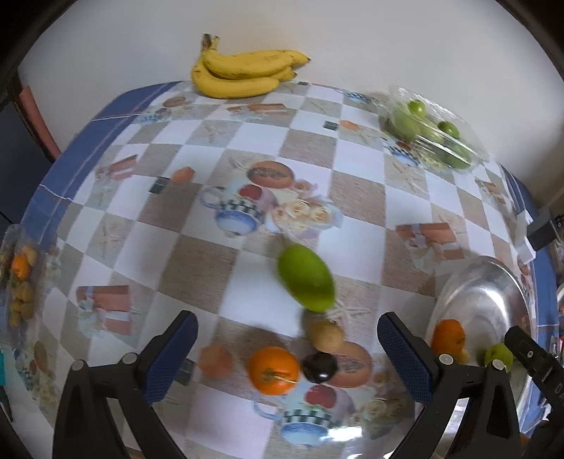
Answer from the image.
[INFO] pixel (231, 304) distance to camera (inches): 6.8
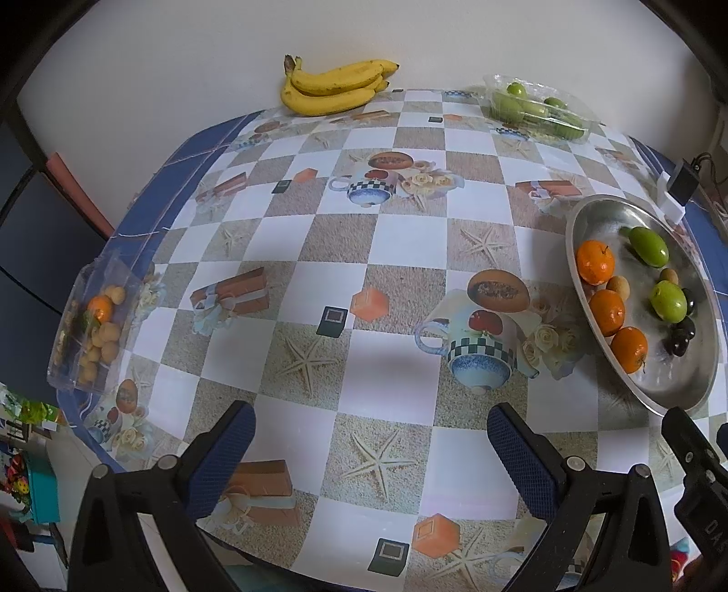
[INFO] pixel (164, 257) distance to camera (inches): 11.8
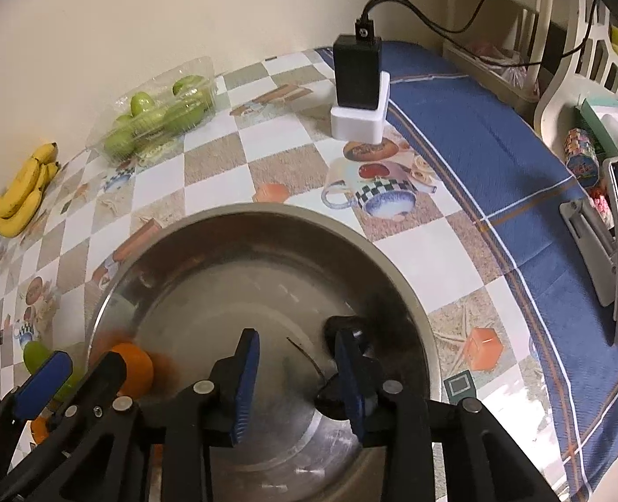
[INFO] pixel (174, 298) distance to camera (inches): 7.3
